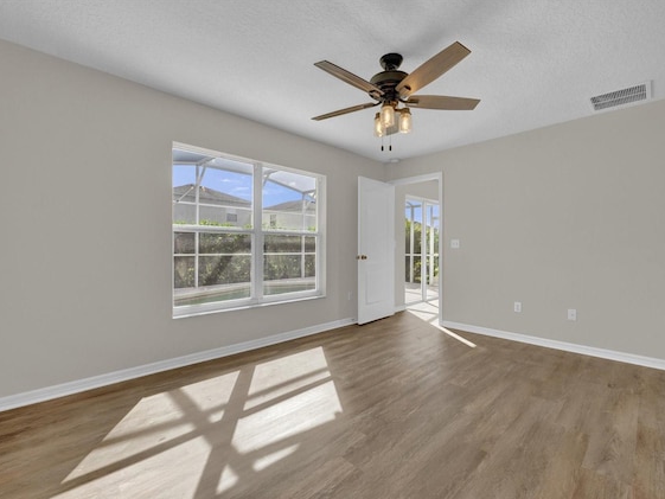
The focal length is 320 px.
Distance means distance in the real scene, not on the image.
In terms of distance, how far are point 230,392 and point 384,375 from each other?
1.36 m

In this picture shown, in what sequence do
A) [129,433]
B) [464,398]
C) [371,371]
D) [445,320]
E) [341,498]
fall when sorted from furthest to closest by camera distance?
1. [445,320]
2. [371,371]
3. [464,398]
4. [129,433]
5. [341,498]

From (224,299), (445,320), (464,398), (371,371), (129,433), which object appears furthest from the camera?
(445,320)

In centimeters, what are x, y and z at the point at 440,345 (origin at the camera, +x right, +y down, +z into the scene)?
(129, 115, 386)

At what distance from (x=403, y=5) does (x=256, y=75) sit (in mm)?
1350

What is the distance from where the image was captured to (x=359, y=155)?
5.11 meters

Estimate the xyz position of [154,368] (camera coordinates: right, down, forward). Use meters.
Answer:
(-1.66, 1.11, 3.03)

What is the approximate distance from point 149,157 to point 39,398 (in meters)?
2.14

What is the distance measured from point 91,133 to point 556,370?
470cm

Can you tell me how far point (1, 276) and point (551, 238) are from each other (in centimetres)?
522

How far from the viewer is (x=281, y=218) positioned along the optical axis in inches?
165

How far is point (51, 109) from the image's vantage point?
2.53m

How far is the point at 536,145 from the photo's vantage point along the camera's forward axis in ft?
12.9

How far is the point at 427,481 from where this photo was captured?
5.42 ft

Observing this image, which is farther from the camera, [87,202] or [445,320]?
[445,320]

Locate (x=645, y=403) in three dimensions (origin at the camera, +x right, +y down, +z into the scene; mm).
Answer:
(2381, 1172, 2441)

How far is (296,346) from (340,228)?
1816mm

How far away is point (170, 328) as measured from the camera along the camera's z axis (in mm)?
3138

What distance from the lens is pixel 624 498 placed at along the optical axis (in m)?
1.53

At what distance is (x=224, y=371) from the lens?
3053 millimetres

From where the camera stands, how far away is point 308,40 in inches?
90.4

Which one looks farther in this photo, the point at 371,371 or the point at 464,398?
the point at 371,371

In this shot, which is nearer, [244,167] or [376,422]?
[376,422]
